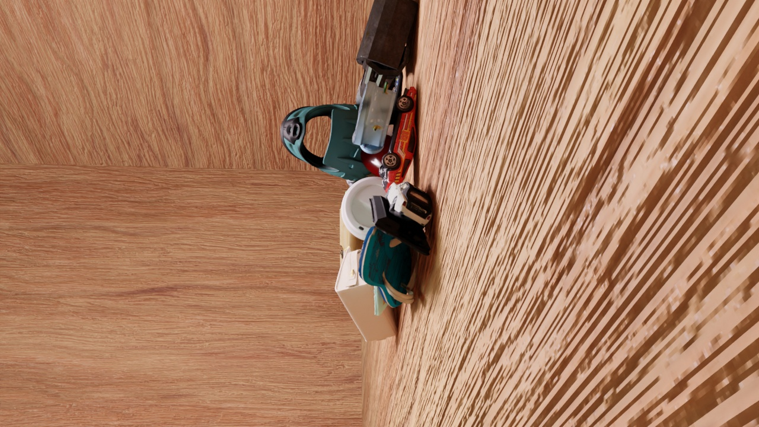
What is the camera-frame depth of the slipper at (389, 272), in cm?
87.7
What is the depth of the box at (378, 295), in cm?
98.5
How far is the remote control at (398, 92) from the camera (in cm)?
126.2
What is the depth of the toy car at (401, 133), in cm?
98.2
